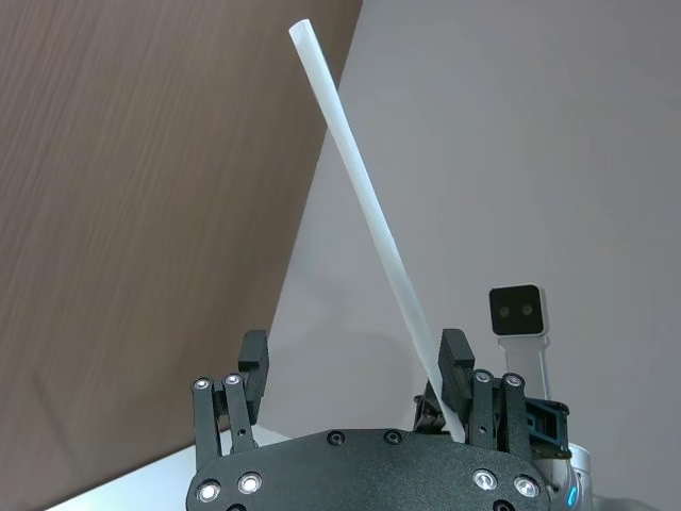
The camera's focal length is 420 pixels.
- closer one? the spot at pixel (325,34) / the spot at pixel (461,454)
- the spot at pixel (461,454)
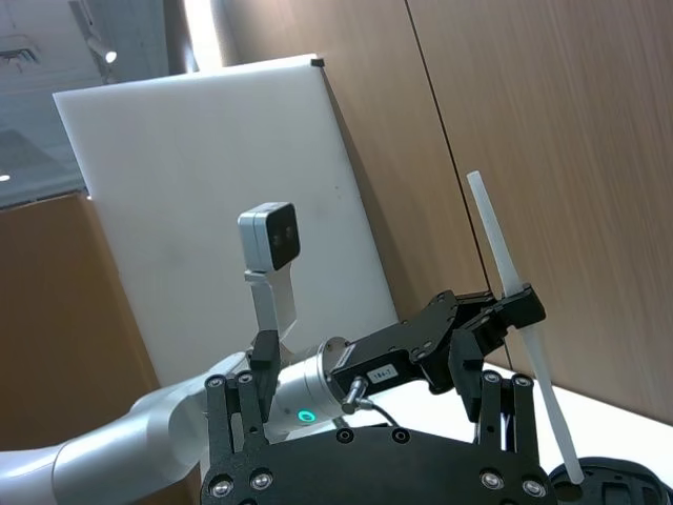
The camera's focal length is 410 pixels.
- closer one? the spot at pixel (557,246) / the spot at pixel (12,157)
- the spot at pixel (557,246)
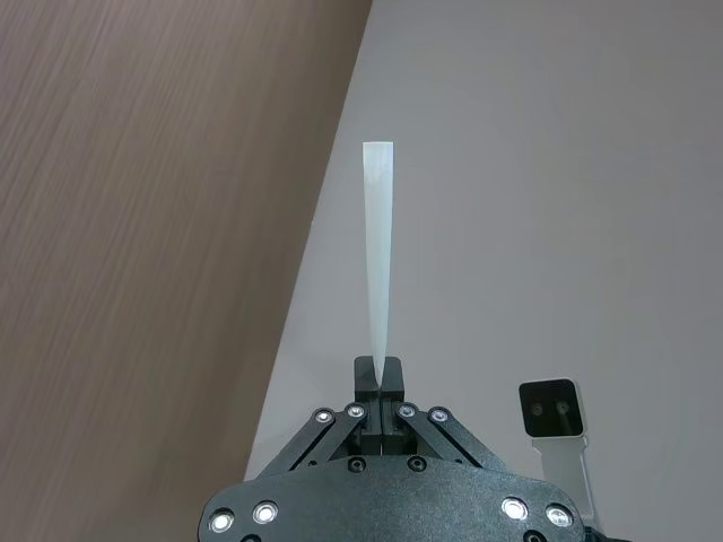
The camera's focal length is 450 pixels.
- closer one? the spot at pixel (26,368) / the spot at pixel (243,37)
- the spot at pixel (26,368)
